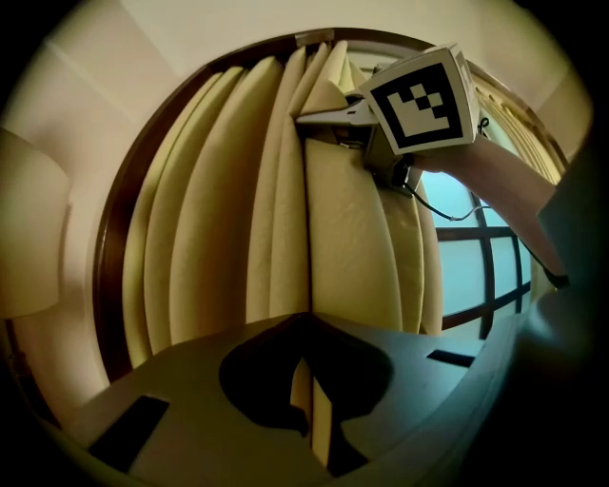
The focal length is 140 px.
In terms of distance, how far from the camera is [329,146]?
0.483 ft

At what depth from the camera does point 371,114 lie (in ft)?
0.346

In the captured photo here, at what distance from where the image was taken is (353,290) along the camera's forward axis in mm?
117

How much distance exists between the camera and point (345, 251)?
12.3 centimetres

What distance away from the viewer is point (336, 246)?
0.126m

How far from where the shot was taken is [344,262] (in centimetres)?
12.2

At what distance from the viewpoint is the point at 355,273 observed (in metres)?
0.119

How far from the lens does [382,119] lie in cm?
9.4
